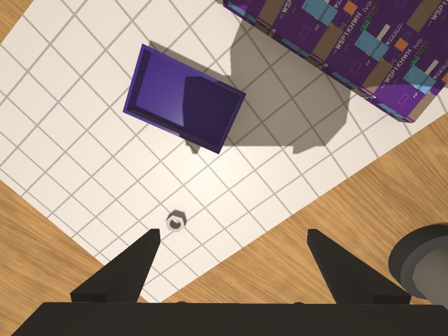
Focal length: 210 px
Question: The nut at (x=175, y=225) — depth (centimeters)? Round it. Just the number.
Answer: 24

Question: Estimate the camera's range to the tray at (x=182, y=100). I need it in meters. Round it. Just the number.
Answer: 0.20

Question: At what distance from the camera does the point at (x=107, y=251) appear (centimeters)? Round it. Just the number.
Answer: 25

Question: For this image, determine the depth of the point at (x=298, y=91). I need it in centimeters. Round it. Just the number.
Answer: 19

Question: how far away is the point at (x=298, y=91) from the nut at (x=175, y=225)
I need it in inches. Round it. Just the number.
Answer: 7

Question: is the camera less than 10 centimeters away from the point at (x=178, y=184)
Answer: no

